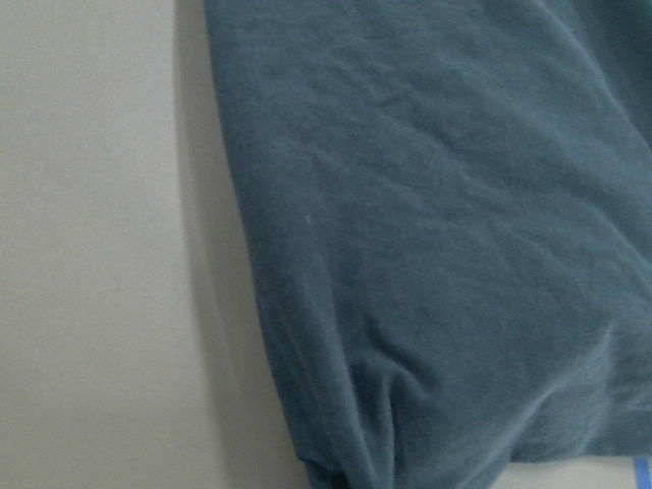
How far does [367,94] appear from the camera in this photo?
19.7cm

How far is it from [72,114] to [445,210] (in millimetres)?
142

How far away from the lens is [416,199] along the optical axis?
0.633 ft

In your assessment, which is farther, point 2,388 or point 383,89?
point 383,89

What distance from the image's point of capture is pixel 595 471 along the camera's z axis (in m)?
0.208

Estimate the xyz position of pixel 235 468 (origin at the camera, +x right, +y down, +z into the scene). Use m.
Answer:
(-0.029, 0.072, 0.154)

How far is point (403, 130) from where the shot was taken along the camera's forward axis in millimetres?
201

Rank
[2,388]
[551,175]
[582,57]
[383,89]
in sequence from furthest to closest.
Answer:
[582,57] > [551,175] > [383,89] > [2,388]

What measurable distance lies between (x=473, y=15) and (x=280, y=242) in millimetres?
152

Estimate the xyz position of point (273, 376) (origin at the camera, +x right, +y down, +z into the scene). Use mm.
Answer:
(-18, 45, 163)

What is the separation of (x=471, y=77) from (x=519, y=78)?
0.028 metres

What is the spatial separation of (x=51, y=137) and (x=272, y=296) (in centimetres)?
8.9

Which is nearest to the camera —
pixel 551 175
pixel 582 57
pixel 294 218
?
pixel 294 218

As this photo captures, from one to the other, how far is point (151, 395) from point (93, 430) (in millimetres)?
18

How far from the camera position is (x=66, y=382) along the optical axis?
0.461ft

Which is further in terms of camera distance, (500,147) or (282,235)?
(500,147)

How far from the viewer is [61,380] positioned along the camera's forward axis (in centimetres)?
14.0

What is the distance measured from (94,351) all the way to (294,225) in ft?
0.250

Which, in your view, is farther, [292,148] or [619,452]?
[619,452]

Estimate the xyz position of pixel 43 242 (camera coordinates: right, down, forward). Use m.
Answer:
(-0.087, -0.001, 0.146)

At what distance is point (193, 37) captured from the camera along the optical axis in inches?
6.97

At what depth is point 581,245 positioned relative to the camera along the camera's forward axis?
0.215 m

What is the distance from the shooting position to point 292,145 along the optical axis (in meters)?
0.180
